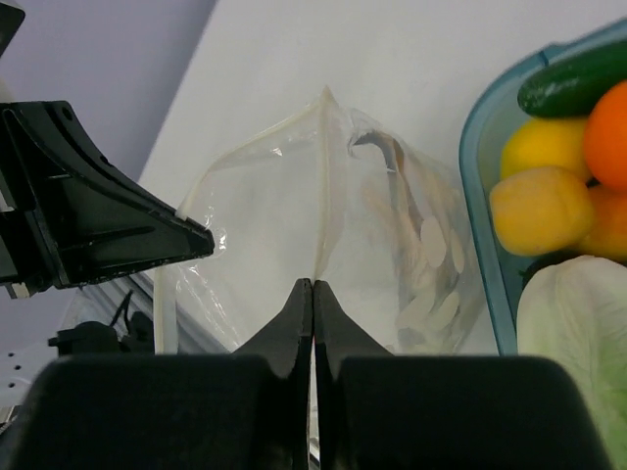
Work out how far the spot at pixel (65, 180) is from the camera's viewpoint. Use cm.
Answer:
Around 20.3 centimetres.
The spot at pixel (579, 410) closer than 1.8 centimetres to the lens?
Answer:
No.
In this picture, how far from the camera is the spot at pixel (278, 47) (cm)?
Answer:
Around 56.6 centimetres.
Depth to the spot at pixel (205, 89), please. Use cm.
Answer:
Around 64.9 centimetres.
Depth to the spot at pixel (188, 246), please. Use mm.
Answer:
Around 231 millimetres.
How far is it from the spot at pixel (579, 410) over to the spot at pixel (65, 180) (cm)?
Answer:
Around 23.6 centimetres.
